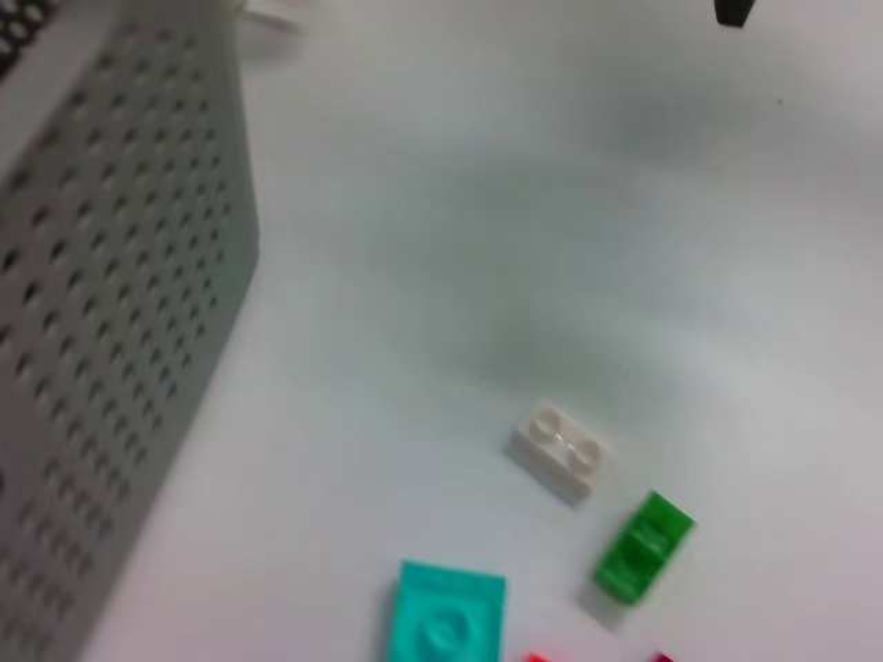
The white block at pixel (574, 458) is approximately 0.018 m in width.
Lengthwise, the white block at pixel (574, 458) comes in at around 0.029 m.
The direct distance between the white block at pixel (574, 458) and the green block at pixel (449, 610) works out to 0.062 m.
